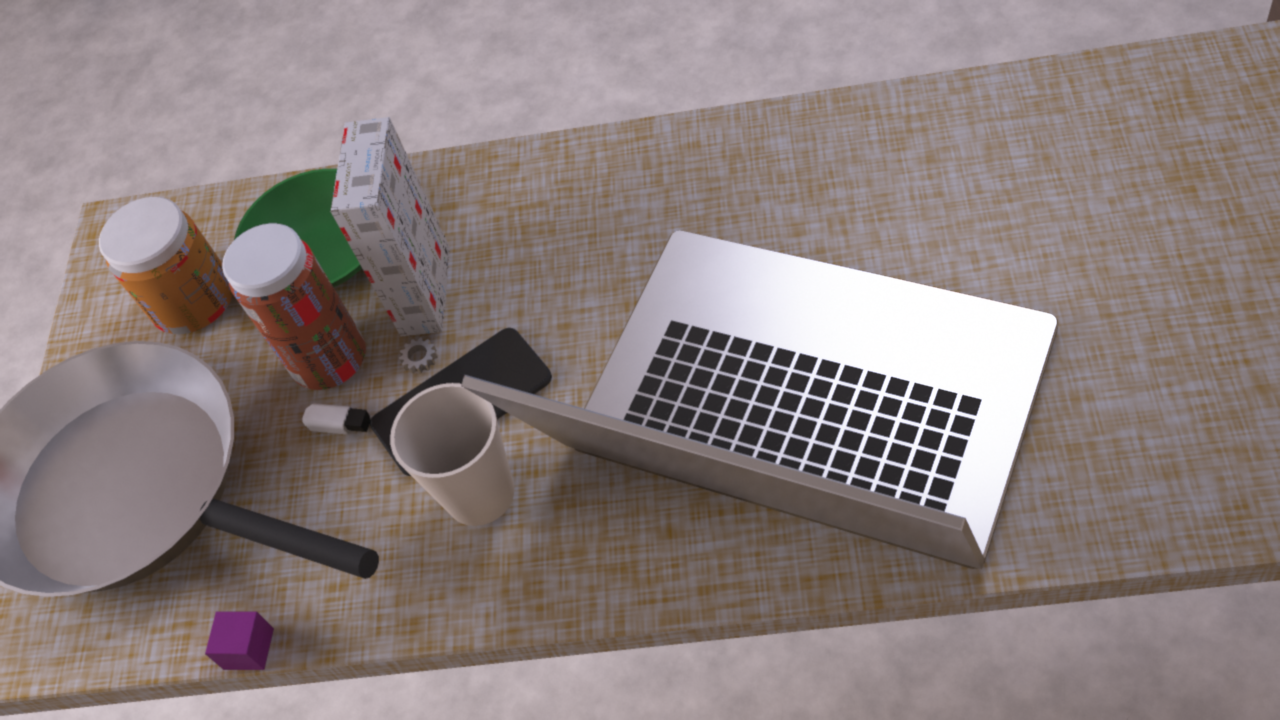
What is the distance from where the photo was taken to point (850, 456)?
1.034 meters

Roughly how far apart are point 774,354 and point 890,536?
0.675 ft

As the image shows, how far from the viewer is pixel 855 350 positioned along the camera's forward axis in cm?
108.7

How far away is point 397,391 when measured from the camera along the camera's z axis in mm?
1157

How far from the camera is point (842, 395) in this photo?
106.5 cm

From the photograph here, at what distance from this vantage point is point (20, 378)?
2.191 meters

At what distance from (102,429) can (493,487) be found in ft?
1.289

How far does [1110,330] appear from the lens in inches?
42.15

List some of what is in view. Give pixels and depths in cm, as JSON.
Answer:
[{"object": "block", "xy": [239, 641], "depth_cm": 101.2}, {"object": "pan", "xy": [127, 474], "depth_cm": 115.3}]

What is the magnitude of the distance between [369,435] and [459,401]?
0.139 m

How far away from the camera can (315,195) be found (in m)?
1.276

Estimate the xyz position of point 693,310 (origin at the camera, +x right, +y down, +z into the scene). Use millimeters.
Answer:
(45, -42, 1136)

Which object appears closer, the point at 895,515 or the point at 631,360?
the point at 895,515

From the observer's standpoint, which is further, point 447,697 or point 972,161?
point 447,697

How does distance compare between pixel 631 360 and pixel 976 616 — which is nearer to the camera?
pixel 631 360

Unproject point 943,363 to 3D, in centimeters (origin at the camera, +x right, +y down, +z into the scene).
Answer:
(24.0, 0.3, 106.6)

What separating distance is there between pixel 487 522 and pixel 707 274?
0.283 meters

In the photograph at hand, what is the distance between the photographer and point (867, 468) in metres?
1.026
